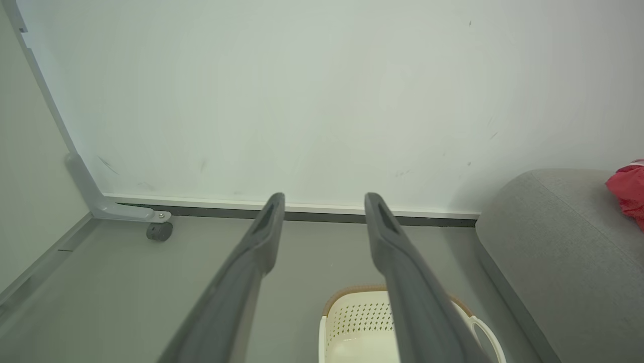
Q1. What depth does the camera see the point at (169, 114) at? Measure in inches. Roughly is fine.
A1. Approximately 22 inches

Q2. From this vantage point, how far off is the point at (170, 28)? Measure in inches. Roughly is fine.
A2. Approximately 18 inches

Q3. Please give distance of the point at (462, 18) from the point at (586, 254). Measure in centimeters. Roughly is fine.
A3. Approximately 51 centimeters

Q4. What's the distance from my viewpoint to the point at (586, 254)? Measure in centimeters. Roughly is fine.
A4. Approximately 41 centimeters

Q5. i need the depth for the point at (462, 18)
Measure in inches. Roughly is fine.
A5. Approximately 19 inches

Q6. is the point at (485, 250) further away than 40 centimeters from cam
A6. Yes

